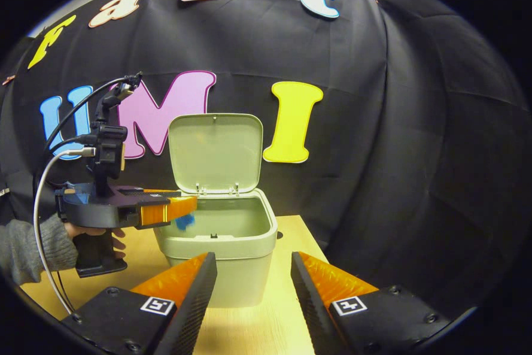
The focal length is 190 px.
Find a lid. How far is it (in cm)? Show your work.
Pixel: (215, 139)
Edge pixels: (170, 153), (261, 153)
Size in the image = 261 - 170 = 91 px
Physical size ≈ 19.7 cm
Distance = focal length × physical size / size in the image = 190 × 19.7 / 91 = 41.1 cm
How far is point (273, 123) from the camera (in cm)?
57.2
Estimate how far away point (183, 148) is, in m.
0.381
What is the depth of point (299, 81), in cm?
51.1
